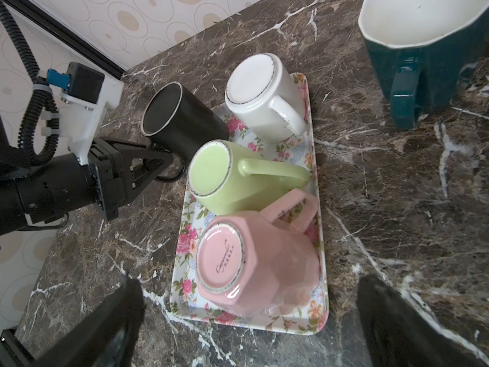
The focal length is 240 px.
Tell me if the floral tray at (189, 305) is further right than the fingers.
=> No.
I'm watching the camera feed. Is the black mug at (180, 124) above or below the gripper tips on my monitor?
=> Above.
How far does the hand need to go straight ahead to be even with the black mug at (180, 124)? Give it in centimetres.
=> ~22.7 centimetres.
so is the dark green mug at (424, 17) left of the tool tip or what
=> No.
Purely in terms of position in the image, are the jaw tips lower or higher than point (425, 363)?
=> Higher.
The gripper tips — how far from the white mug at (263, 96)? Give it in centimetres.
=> ~20.5 centimetres.
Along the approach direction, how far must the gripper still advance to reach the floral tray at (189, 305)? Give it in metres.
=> ~0.133 metres.
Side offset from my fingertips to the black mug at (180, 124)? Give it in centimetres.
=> Left by 9.4 centimetres.
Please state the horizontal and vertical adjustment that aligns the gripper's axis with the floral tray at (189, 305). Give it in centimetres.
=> Left by 8.2 centimetres, then down by 21.7 centimetres.
